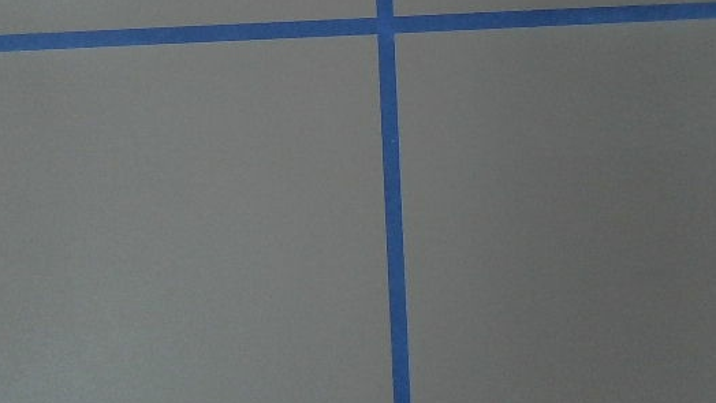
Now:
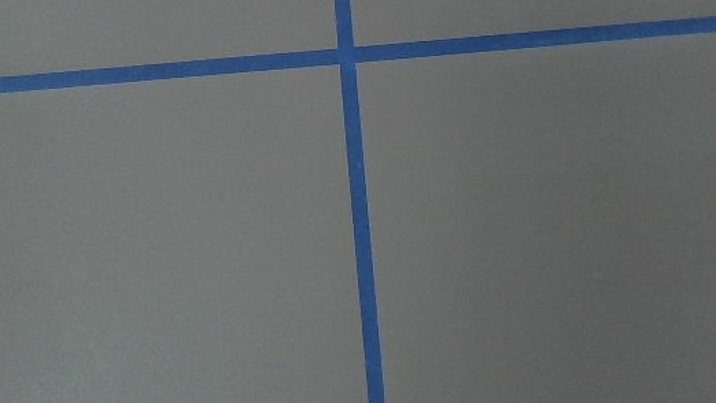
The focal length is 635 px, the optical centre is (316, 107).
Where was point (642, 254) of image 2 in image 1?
[685, 246]
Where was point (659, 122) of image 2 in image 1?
[710, 108]
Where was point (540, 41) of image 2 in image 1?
[590, 18]
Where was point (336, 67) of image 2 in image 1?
[374, 37]
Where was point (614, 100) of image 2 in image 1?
[664, 83]
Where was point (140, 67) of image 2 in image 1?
[167, 29]
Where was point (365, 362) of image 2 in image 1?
[391, 345]
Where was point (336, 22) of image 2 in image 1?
out of view
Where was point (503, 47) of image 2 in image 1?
[551, 23]
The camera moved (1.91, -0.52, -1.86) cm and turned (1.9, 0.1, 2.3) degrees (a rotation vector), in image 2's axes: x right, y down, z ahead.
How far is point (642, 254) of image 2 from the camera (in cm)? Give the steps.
In image 1: (685, 246)
Lens distortion: small
With the camera's turn undone = (685, 246) rotated by (-1.9, -0.1, -2.3) degrees = (692, 253)
Parallax in x = 692 - 642 = 50 px
Pixels from centre = 692 - 316 = 376 px
Depth = (focal length · move right - pixels from centre · move ahead) / parallax = (635 · 1.91 - 376 · (-1.86)) / 50 = (1212.85 - (-699.36)) / 50 = 1912.21 / 50 = 38.2 cm
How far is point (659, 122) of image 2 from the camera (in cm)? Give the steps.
In image 1: (710, 108)
Lens distortion: small
With the camera's turn undone = (710, 108) rotated by (-1.9, -0.1, -2.3) degrees = (709, 113)
Parallax in x = 709 - 659 = 50 px
Pixels from centre = 709 - 316 = 393 px
Depth = (focal length · move right - pixels from centre · move ahead) / parallax = (635 · 1.91 - 393 · (-1.86)) / 50 = (1212.85 - (-730.98)) / 50 = 1943.83 / 50 = 38.9 cm
